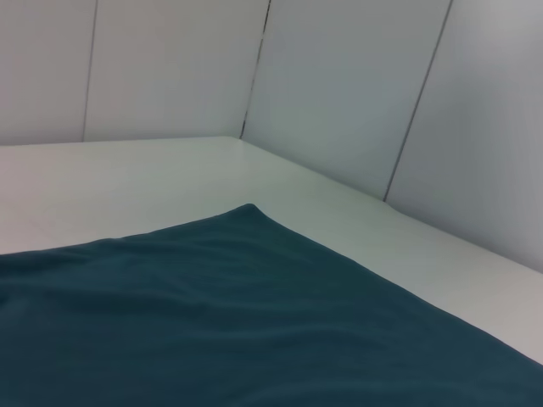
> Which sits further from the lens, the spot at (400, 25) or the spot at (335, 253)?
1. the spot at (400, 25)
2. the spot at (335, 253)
1
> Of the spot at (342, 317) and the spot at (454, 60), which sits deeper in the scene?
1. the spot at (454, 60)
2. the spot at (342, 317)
1
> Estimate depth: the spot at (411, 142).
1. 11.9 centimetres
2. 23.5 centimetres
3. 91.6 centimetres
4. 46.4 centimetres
3
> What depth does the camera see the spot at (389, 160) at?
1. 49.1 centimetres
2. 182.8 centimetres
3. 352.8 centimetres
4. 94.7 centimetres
4
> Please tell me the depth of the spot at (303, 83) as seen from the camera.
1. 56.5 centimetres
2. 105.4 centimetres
2
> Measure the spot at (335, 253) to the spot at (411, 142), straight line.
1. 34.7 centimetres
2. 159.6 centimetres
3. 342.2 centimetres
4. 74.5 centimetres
1
